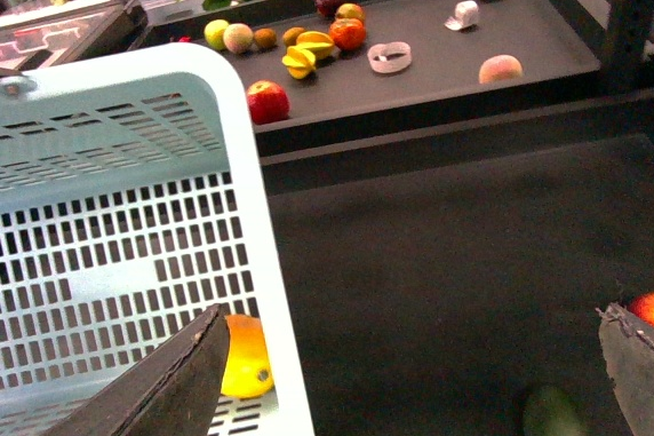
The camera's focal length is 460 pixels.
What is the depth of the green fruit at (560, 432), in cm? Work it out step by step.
Real size ≈ 5.9 cm
Edge pixels: (523, 435), (587, 430)
Apparent size = √((587 − 523)² + (435 − 430)²) = 64 px
Depth = focal length × real size / apparent size = 460 × 5.9 / 64 = 42.4 cm
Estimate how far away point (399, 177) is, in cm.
78.6
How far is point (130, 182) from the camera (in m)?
0.447
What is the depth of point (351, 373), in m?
0.560
